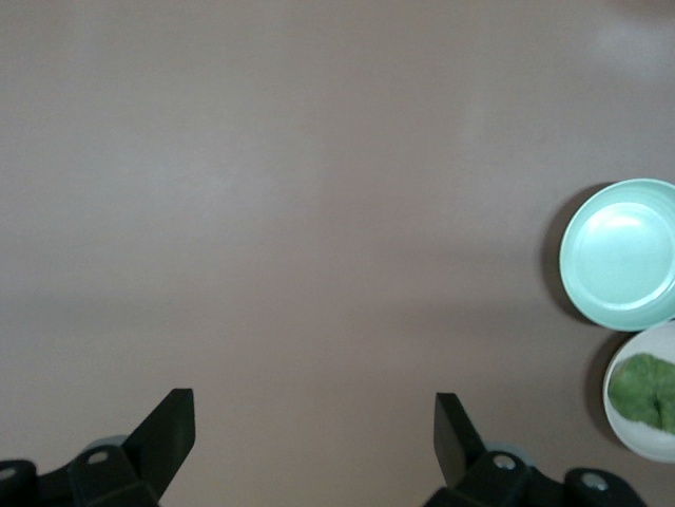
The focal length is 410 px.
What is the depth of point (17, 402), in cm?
57.3
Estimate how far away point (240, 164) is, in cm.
54.0
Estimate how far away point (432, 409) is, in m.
0.57
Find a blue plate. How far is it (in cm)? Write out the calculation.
Location: (617, 248)
Opposite edges: (617, 183), (617, 329)
Span in the image = 329 − 183 = 146 px
Actual span ≈ 19.2 cm
Distance from the camera = focal length × actual span / span in the image = 410 × 19.2 / 146 = 53.9 cm
